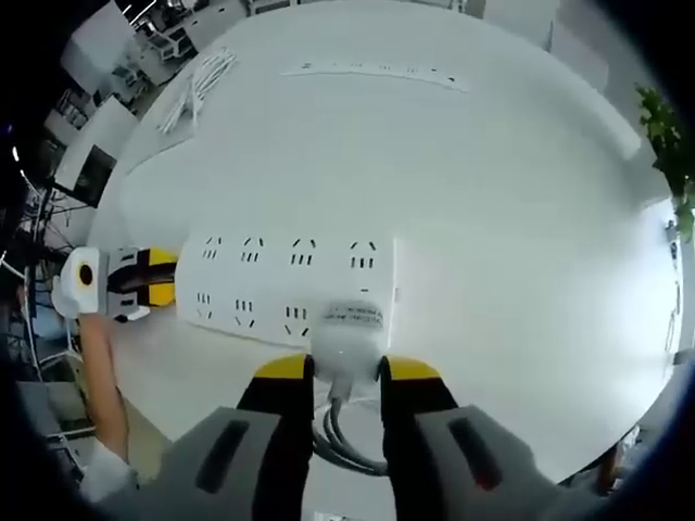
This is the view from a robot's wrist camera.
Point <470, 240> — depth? 18.8 cm.
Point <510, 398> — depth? 14.9 cm.
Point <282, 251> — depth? 18.1 cm.
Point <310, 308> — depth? 16.5 cm.
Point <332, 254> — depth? 17.7 cm.
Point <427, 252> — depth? 19.0 cm.
